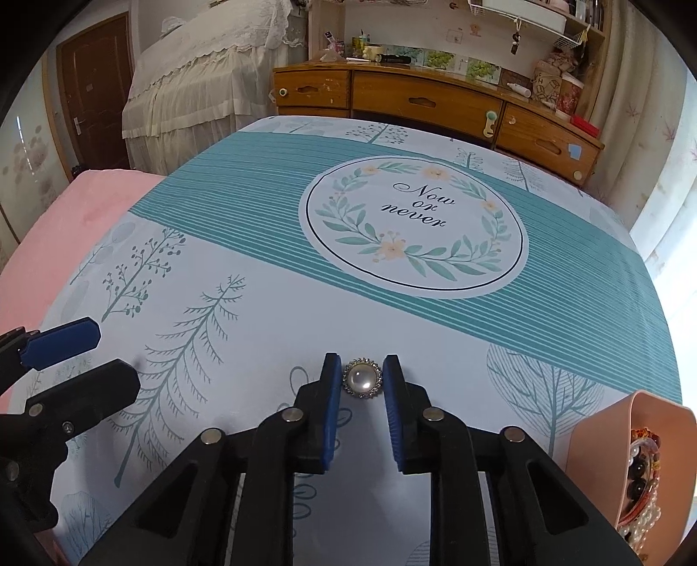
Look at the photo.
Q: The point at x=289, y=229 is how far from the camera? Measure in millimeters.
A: 191
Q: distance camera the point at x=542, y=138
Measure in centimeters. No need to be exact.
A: 55
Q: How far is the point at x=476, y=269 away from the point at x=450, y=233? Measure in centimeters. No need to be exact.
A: 4
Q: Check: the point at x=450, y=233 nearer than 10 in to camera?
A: yes
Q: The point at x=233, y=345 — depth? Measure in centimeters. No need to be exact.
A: 13
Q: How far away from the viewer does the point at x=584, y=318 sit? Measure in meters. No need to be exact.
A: 0.15
